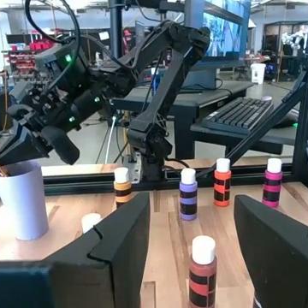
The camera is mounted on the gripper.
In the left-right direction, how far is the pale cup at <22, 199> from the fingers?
left: 9.9 inches
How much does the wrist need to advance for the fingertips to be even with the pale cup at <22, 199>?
12.2 inches
